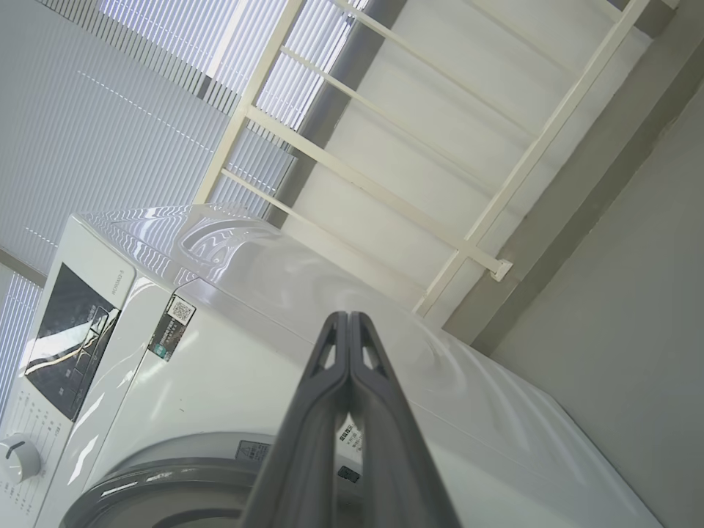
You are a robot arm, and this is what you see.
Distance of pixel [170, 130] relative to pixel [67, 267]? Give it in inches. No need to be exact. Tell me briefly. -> Going straight from pixel [67, 267] to pixel [170, 130] covers 35 in.
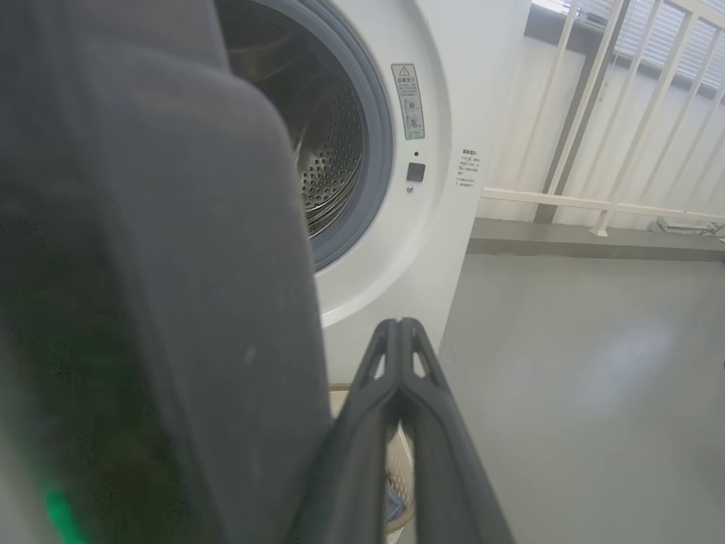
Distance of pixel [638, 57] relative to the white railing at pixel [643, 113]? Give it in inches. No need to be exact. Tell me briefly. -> Going straight from the white railing at pixel [643, 113] to pixel [638, 57] covers 9 in.
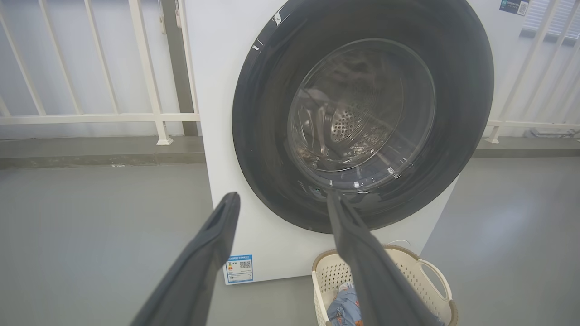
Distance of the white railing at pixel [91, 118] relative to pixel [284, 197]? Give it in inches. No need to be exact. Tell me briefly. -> Going straight from pixel [284, 197] to the white railing at pixel [91, 118] covers 46 in.
